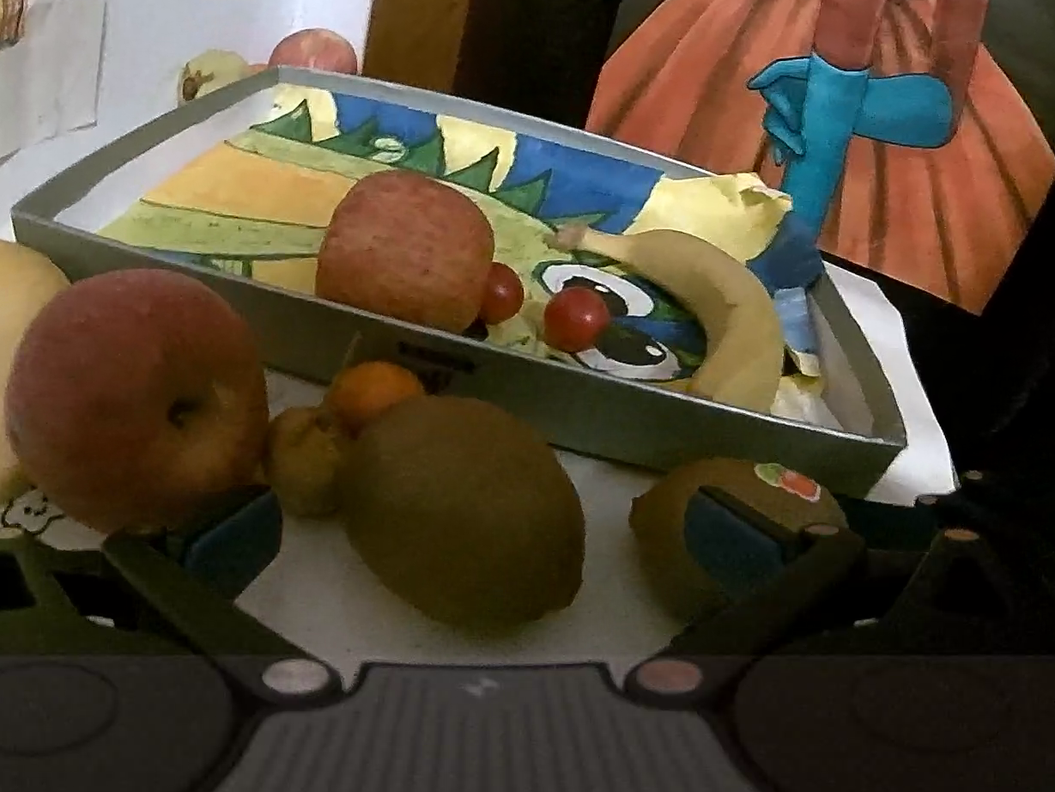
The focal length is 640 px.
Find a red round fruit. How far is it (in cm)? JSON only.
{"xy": [574, 317], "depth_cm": 24.2}
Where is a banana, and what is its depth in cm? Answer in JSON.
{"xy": [742, 371], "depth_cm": 21.9}
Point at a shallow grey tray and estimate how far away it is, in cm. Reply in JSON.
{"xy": [594, 414], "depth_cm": 19.6}
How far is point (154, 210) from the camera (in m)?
0.279
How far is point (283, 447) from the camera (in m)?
0.160
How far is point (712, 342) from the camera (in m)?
0.247
